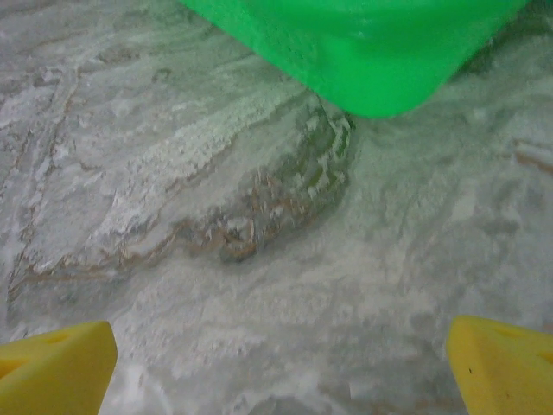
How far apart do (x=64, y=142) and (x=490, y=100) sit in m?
0.268

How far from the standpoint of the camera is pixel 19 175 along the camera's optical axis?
231 mm

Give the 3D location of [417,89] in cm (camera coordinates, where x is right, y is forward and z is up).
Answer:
(6.6, 15.9, 5.6)

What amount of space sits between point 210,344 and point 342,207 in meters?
0.093

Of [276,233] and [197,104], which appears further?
[197,104]

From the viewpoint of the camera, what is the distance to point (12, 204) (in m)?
0.222

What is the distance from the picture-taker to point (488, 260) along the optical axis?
0.147 m

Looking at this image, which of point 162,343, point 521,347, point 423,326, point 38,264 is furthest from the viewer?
point 38,264

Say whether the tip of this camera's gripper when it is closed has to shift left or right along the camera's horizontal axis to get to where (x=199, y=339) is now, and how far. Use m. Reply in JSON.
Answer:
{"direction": "left", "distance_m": 0.039}

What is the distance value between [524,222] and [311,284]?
10.0 cm

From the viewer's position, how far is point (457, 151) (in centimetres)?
16.9

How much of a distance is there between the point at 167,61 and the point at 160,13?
2.22 inches

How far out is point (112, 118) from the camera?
0.760ft

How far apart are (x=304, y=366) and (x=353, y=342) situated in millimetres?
24

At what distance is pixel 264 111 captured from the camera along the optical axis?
0.205m

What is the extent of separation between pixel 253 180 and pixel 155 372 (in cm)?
10.8

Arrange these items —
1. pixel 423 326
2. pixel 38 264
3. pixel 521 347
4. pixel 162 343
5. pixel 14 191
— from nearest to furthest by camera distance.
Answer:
1. pixel 521 347
2. pixel 423 326
3. pixel 162 343
4. pixel 38 264
5. pixel 14 191

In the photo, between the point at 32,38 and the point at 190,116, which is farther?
the point at 32,38

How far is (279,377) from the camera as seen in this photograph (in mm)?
147

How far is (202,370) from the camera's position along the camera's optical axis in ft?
0.510

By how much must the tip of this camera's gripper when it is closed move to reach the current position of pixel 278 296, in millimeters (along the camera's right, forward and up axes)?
(-1, 68, -7)

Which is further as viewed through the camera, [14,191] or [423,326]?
[14,191]

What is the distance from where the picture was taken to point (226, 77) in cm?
22.3

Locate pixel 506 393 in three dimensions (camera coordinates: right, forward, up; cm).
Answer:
(4.9, 7.2, -4.0)

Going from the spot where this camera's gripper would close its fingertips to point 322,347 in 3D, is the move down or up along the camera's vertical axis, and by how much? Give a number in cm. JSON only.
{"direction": "down", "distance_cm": 2.6}

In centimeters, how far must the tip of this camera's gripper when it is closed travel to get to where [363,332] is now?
6.8

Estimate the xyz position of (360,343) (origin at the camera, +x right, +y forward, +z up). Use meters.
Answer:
(0.036, 0.146, -0.059)
